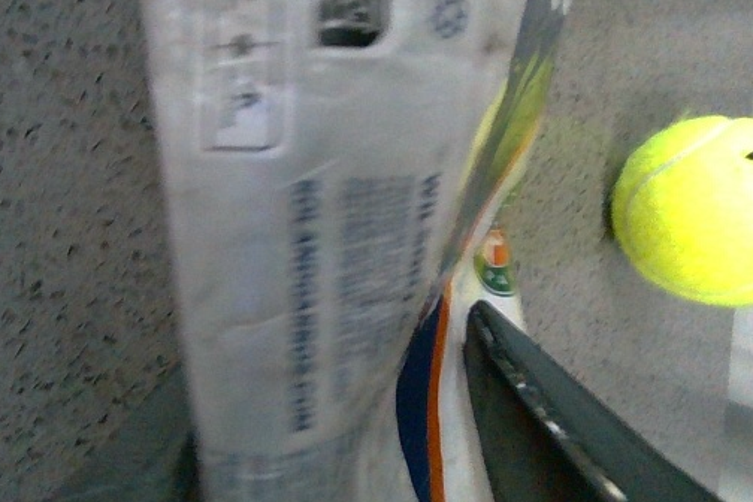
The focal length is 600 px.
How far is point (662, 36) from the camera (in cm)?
25.0
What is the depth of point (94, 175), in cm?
10.2
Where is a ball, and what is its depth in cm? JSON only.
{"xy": [696, 190], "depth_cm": 18.9}
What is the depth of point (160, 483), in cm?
6.1
